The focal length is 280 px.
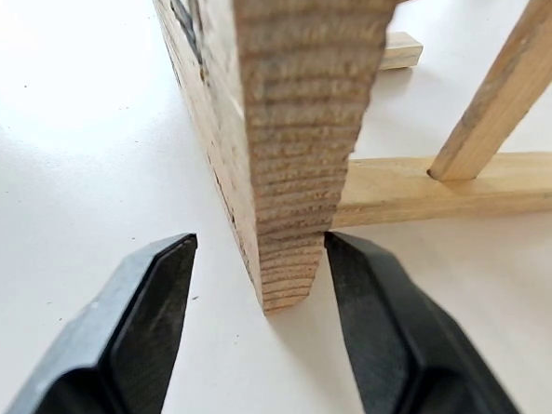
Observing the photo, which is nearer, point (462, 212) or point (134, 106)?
point (462, 212)

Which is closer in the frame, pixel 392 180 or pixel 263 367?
pixel 263 367

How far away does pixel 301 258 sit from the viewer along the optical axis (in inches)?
3.97

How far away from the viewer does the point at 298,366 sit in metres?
0.114

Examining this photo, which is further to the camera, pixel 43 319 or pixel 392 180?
pixel 392 180

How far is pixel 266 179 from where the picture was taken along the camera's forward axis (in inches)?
2.71

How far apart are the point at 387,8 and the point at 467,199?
0.461ft

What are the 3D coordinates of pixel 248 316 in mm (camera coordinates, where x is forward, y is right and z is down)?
(126, -13, 50)

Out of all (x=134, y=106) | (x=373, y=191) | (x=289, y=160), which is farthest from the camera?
(x=134, y=106)

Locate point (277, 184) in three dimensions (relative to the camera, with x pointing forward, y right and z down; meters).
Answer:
(0.071, 0.000, -0.006)

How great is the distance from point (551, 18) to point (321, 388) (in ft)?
0.536

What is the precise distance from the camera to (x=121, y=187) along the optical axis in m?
0.170

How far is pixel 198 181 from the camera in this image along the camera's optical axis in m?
0.175

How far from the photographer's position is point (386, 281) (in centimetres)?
6.6

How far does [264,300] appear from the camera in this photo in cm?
11.7

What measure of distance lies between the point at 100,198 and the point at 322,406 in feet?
0.516

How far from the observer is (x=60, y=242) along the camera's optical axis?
5.73 inches

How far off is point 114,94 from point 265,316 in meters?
0.214

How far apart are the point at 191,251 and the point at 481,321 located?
0.134 m

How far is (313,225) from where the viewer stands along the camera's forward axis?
0.089 meters

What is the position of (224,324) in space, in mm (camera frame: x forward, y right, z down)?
(123, -23, 53)

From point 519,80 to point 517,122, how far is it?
0.97 inches

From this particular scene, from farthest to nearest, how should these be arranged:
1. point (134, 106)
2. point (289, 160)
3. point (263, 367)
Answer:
point (134, 106)
point (263, 367)
point (289, 160)
